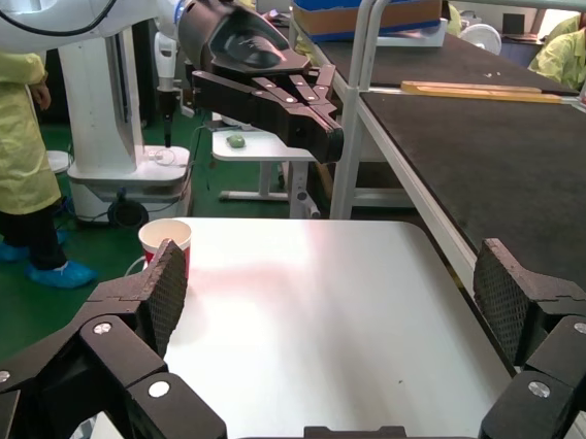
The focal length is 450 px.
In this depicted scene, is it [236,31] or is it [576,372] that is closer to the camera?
[576,372]

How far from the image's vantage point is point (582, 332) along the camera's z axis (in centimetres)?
9.4

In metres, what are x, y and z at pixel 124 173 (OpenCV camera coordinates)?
(-0.773, -0.210, 2.075)

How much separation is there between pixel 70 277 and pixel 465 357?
161.5 cm

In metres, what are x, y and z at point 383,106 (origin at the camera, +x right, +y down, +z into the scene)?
(0.182, -0.228, 0.908)

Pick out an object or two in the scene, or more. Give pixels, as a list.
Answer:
- paper cup (165, 236)

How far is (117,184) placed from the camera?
205.9cm

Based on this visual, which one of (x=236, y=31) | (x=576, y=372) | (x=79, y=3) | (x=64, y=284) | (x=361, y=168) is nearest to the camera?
(x=576, y=372)

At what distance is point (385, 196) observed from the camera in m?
1.135

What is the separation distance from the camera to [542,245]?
19.66 inches

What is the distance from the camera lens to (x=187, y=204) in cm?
221.8

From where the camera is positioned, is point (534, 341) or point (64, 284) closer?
point (534, 341)

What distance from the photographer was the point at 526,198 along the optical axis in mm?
595

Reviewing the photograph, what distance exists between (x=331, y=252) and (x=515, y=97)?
56.3cm

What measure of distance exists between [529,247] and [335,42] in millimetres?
1166

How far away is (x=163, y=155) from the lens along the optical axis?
2232 millimetres

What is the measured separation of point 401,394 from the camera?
0.569m

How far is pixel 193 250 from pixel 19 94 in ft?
3.741
